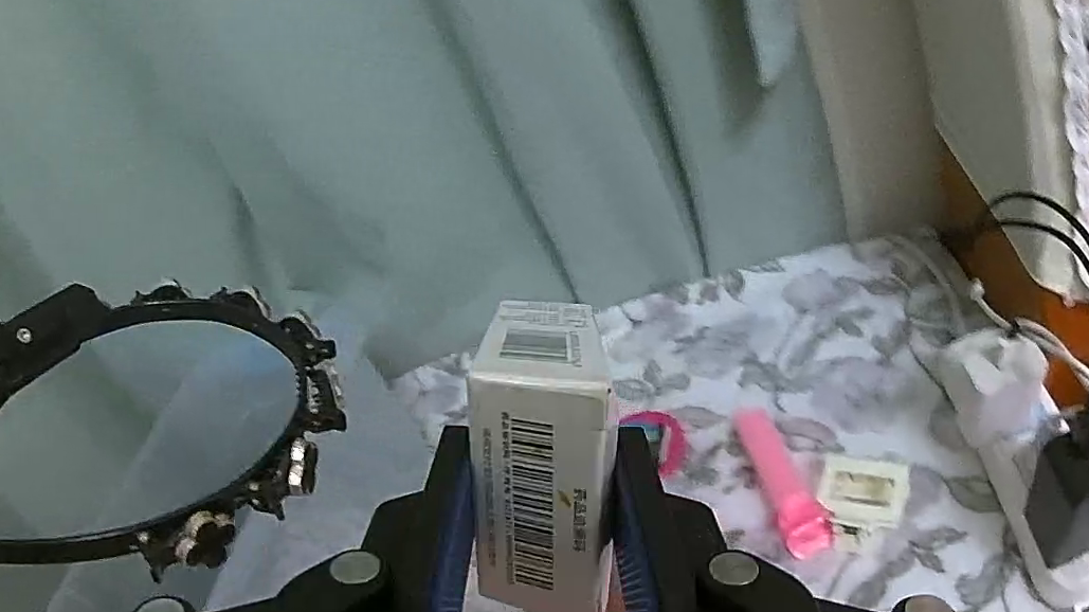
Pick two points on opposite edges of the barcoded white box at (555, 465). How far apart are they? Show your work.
Real span: about 2.4 cm
Endpoints: (474, 465), (614, 465)
Apparent span = 614 - 474 = 140 px
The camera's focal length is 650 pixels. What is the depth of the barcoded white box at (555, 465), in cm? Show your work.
Distance from the camera = focal length * real span / apparent span = 650 * 2.4 / 140 = 11.1 cm
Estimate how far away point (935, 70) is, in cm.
35.0
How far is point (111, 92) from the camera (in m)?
0.454
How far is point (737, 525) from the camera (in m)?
0.356
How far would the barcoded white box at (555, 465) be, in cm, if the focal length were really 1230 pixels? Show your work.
Distance from the camera = focal length * real span / apparent span = 1230 * 2.4 / 140 = 21.1 cm
